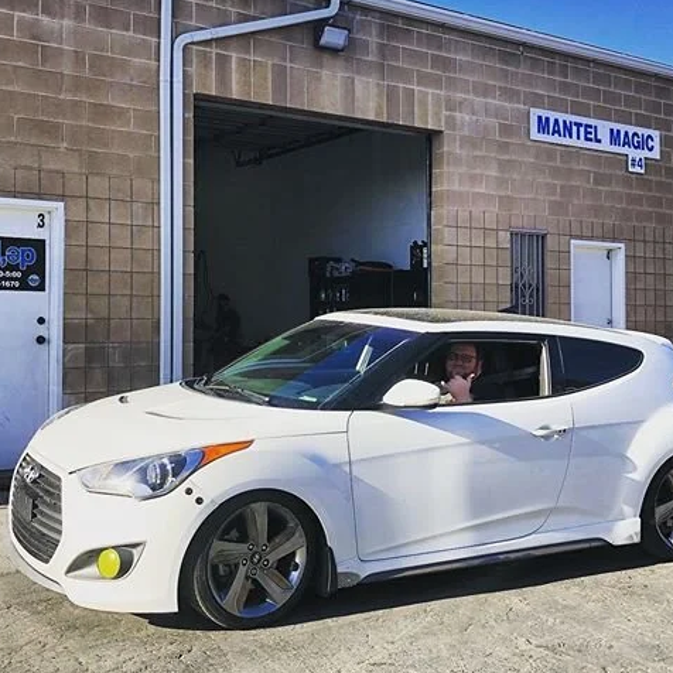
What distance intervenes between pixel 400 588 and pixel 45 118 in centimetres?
552

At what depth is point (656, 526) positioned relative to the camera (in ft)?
18.6

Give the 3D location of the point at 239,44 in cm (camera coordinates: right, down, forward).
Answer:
(-98, -297, 947)

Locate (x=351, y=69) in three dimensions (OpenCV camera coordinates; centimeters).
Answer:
(16, -292, 1022)

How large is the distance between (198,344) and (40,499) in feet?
41.1

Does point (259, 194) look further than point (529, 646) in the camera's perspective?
Yes

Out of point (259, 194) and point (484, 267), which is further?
point (259, 194)

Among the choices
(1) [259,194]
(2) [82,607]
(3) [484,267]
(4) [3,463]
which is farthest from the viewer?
(1) [259,194]

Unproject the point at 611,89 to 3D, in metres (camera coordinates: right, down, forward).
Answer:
(3.69, -3.31, 12.46)

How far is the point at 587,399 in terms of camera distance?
5.48m

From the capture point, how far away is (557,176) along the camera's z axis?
11924 mm

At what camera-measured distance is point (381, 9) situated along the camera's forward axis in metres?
10.4

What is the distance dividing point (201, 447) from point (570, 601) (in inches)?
84.8

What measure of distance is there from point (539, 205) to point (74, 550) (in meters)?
8.77

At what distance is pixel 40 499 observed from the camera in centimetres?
450

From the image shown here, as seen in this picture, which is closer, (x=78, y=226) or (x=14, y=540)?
(x=14, y=540)

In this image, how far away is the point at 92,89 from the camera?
28.2 feet

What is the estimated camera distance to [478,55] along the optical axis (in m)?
11.2

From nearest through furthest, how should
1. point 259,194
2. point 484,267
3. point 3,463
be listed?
point 3,463
point 484,267
point 259,194

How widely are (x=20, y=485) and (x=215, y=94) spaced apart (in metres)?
5.55

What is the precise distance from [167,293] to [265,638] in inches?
204

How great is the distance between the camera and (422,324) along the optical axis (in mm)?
5393

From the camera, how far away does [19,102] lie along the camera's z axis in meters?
8.28
